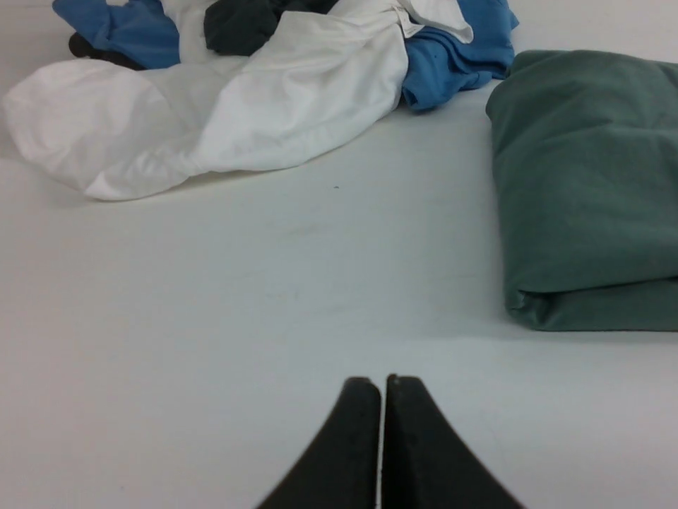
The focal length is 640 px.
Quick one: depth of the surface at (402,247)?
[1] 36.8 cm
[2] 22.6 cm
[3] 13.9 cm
[1] 36.8 cm
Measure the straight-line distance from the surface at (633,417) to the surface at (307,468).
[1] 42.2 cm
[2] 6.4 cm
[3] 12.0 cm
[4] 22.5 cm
[4] 22.5 cm
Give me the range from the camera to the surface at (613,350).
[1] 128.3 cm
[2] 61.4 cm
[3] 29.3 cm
[3] 29.3 cm
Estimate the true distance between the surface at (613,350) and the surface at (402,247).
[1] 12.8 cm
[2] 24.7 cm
[1] 12.8 cm
